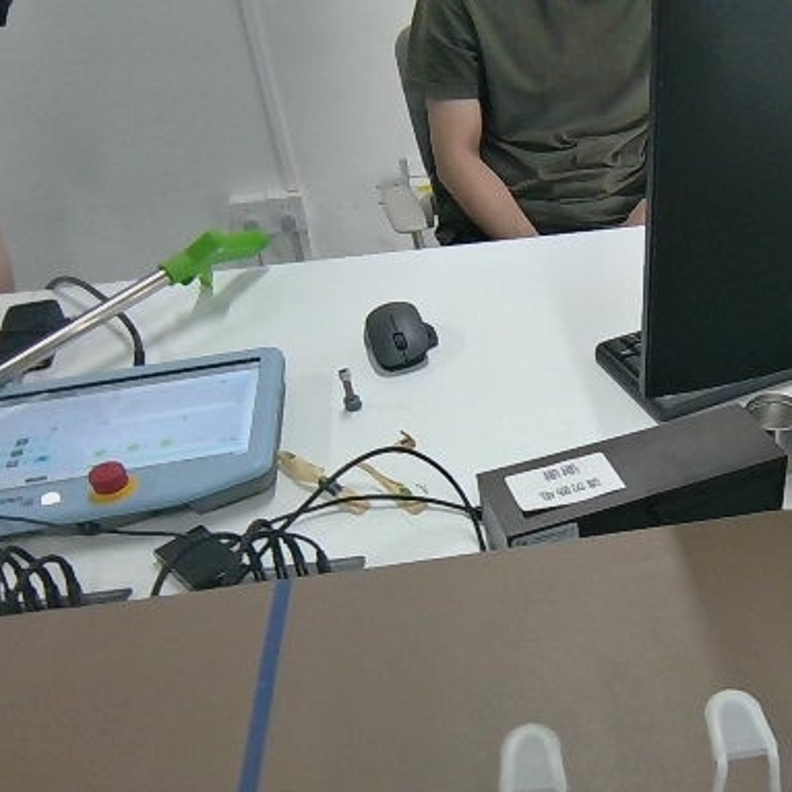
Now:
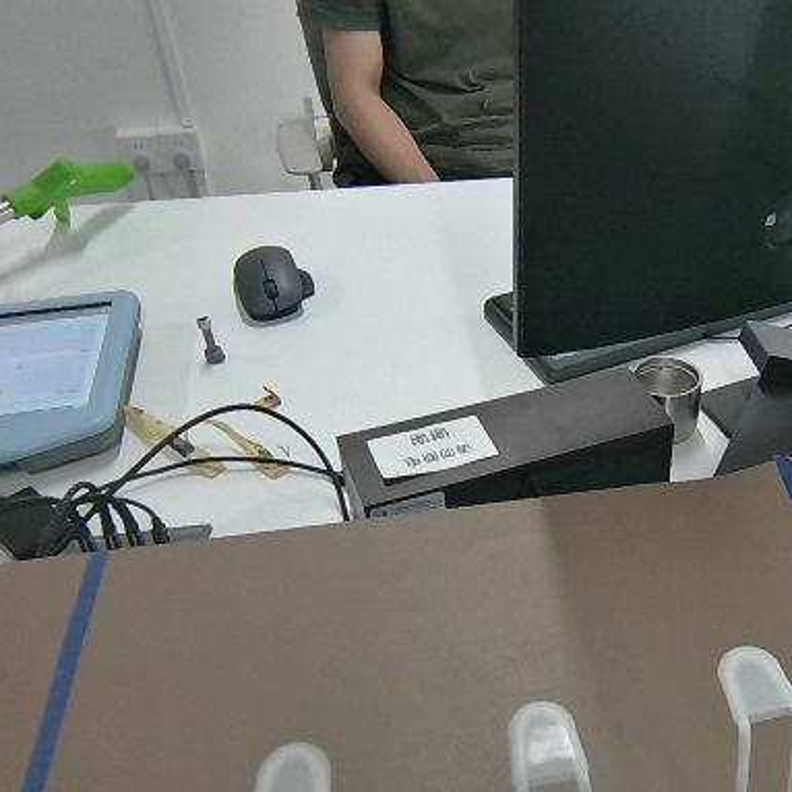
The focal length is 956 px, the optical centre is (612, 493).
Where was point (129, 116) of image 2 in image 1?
[241, 184]
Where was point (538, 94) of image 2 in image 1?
[670, 161]
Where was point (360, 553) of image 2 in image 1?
[511, 578]
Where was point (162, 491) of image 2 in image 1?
[318, 526]
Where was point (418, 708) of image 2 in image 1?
[578, 714]
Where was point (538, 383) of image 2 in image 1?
[652, 421]
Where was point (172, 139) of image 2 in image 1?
[279, 203]
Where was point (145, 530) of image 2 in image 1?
[311, 561]
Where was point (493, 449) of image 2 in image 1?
[620, 483]
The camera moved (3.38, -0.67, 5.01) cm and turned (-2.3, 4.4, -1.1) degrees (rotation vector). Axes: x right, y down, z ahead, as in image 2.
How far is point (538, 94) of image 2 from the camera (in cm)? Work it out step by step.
Same point in image 1: (670, 161)
Lens distortion: small
With the camera's turn undone = (670, 161) rotated by (2.3, -4.4, 1.1) degrees = (604, 119)
Parallax in x = 604 − 538 = 66 px
Pixels from centre = 604 − 612 = -8 px
Depth = (focal length × move right − pixels from centre × move ahead) ÷ parallax = (956 × 3.38 − (-8) × 5.01) ÷ 66 = (3231.28 − (-40.08)) ÷ 66 = 3271.36 ÷ 66 = 49.6 cm
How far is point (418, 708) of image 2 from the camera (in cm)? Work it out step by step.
Same point in image 1: (578, 714)
Lens distortion: small
With the camera's turn undone = (578, 714) rotated by (2.3, -4.4, 1.1) degrees = (501, 674)
Parallax in x = 501 − 418 = 83 px
Pixels from centre = 501 − 612 = -111 px
Depth = (focal length × move right − pixels from centre × move ahead) ÷ parallax = (956 × 3.38 − (-111) × 5.01) ÷ 83 = (3231.28 − (-556.11)) ÷ 83 = 3787.39 ÷ 83 = 45.6 cm
